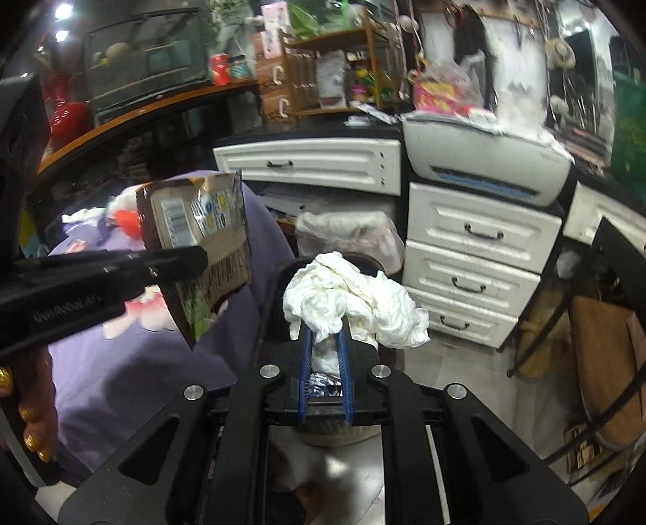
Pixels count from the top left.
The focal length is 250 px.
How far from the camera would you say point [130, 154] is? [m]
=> 1.808
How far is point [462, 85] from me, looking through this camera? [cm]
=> 40.5
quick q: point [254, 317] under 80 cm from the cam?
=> Yes.
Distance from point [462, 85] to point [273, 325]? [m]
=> 0.660
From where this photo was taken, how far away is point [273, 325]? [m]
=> 0.394
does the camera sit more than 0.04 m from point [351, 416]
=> Yes.
